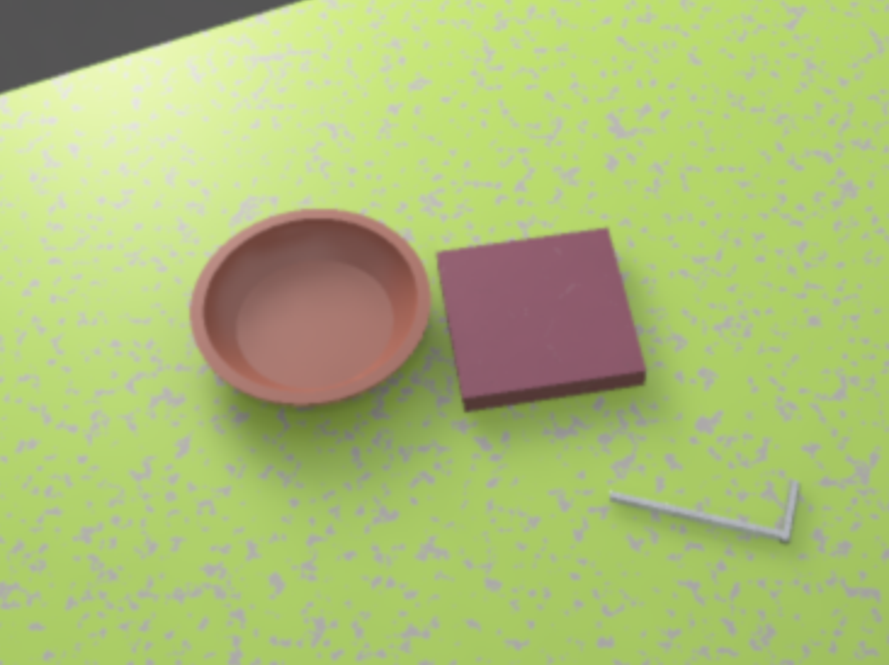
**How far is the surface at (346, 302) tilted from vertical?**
90 deg

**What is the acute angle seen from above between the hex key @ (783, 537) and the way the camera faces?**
70 deg

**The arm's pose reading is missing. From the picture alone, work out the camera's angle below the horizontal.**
55 deg

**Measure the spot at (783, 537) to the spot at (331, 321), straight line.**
6.8 in

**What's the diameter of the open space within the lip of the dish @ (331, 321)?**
2.9 in

